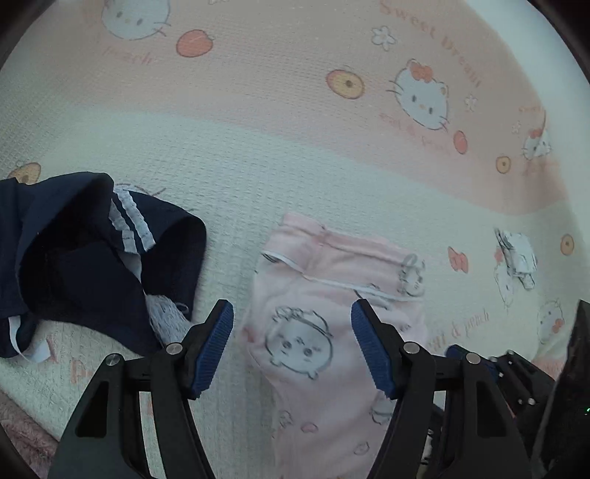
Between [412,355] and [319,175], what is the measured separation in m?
0.29

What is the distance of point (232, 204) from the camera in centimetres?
26.8

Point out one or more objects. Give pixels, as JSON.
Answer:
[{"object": "folded pink garment", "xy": [325, 332]}, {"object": "crumpled navy garment", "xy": [85, 258]}, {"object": "bed cover", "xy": [295, 155]}]

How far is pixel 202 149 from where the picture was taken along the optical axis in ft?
0.93

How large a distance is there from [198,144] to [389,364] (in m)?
0.33

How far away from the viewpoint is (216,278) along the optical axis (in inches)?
8.90

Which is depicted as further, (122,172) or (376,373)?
(122,172)

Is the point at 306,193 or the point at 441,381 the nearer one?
the point at 441,381

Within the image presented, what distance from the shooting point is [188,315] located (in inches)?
7.40

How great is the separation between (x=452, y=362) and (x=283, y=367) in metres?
0.12

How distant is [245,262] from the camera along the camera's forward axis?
0.24m

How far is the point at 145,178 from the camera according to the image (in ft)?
0.80

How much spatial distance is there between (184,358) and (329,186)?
300 millimetres

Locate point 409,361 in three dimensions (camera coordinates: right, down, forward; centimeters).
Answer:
(4.3, 4.2, 6.6)

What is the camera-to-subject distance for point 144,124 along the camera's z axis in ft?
0.86

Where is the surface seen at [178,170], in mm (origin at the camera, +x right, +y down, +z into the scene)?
(-149, -99, 262)

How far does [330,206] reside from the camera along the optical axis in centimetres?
31.1

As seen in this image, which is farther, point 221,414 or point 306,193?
point 306,193
